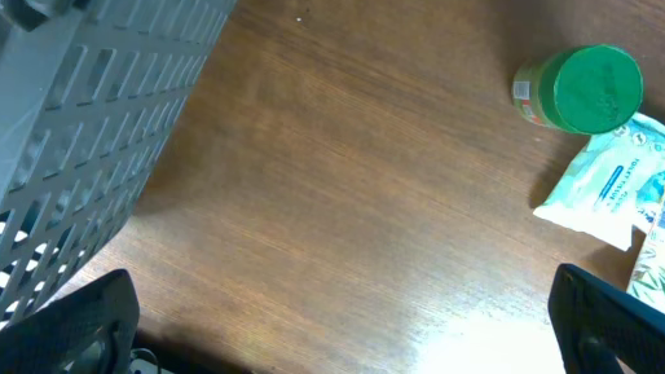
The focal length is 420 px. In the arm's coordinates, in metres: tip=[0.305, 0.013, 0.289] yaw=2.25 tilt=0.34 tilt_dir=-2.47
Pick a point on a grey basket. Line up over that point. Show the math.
Grey basket: at (87, 77)
Where the gripper would land: (345, 142)
Offset right in the picture ≈ -0.104 m
Offset up in the picture ≈ 0.051 m
Picture right, in the arm's axes = (cos(yaw), sin(yaw)) = (cos(2.25), sin(2.25)) = (-0.628, 0.778)
Picture up, in the arm's axes = (-sin(yaw), cos(yaw)) = (-0.778, -0.628)
Move = offset right * picture right + offset up * picture up = -0.104 * (-0.628, 0.778) + 0.051 * (-0.778, -0.628) = (0.026, -0.113) m
Goal = tip + move = (0.305, 0.013) + (0.026, -0.113) = (0.331, -0.100) m
Distance to move = sqrt(0.026^2 + (-0.113)^2) = 0.116 m
Lined up before the move (within 0.02 m)? 0.116 >= 0.02, so no
